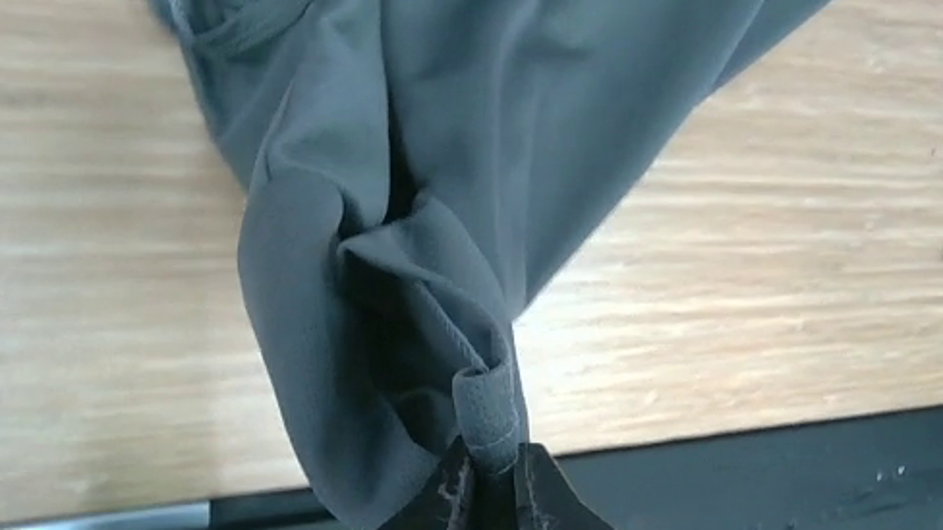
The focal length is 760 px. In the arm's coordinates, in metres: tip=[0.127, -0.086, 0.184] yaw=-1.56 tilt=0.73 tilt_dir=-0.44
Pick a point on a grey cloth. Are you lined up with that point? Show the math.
Grey cloth: pixel (460, 64)
Where the gripper would land if lowered vertically: (343, 304)
Offset right in the picture ≈ 0.047 m
Offset up in the picture ≈ 0.093 m
Picture right, in the arm's axes = (cos(yaw), sin(yaw)) = (cos(-1.56), sin(-1.56)) = (0.011, -1.000)
Picture up, in the arm's axes = (-sin(yaw), cos(yaw)) = (1.000, 0.011)
Move = offset right * picture right + offset up * picture up = 0.047 * (0.011, -1.000) + 0.093 * (1.000, 0.011) = (0.094, -0.046) m
Target = tip + move = (0.127, -0.086) + (0.094, -0.046) = (0.221, -0.132) m
Length of the move = sqrt(0.094^2 + (-0.046)^2) = 0.105 m
Lined up (within 0.02 m)? 0.105 >= 0.02, so no
